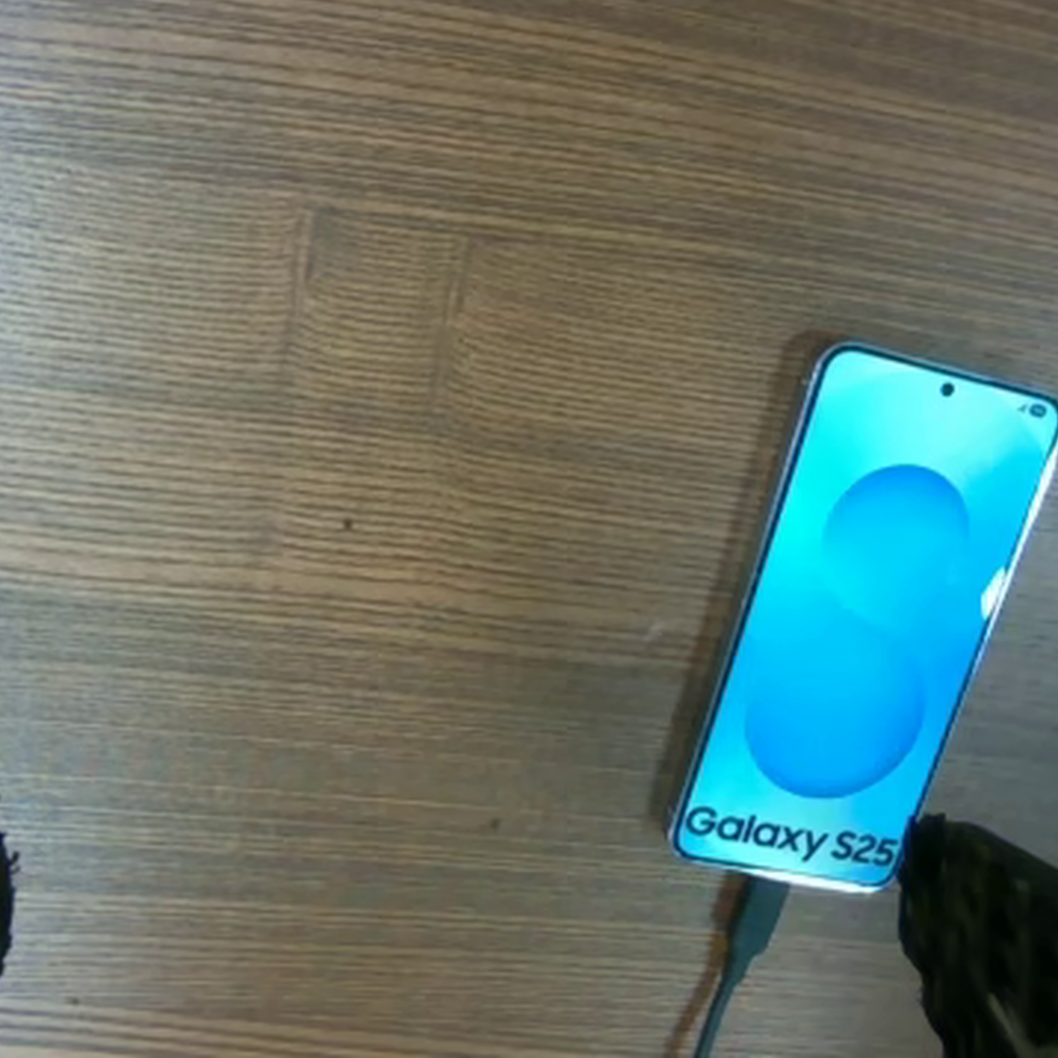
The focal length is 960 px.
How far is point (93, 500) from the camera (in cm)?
23.3
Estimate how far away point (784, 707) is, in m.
0.26
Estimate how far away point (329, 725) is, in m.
0.25
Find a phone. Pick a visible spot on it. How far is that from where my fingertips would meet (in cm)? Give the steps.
Where the fingertips would meet: pixel (465, 868), depth ≈ 9.5 cm
Phone: pixel (923, 456), depth ≈ 24.4 cm
Ahead = object depth − fingertip depth = 24.4 − 9.5 = 14.9 cm
Right of the fingertips ≈ 11.6 cm
Down from the fingertips ≈ -5.2 cm
Total distance = √(ahead² + right² + down²) = √(14.9² + 11.6² + (-5.2)²) = 19.6 cm
